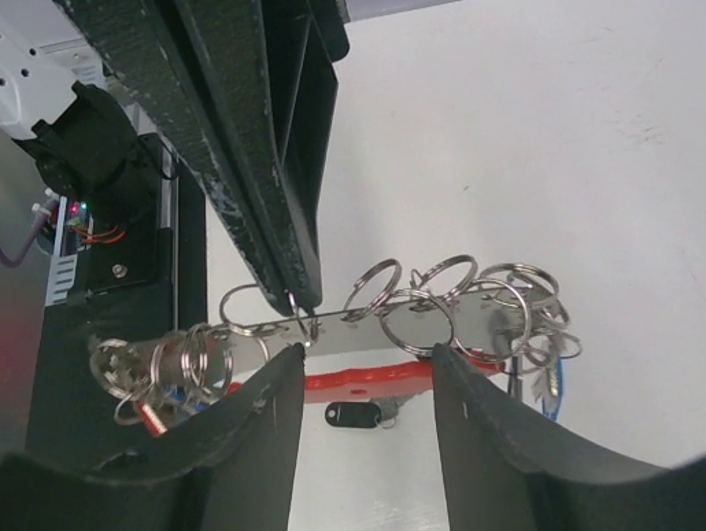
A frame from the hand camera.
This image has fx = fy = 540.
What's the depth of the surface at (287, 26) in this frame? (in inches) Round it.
6 in
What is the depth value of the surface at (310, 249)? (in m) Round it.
0.14 m
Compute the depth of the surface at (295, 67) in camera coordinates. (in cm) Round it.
14 cm
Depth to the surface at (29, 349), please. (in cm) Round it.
51 cm
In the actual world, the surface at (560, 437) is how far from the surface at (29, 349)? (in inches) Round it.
22 in
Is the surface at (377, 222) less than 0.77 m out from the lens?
Yes
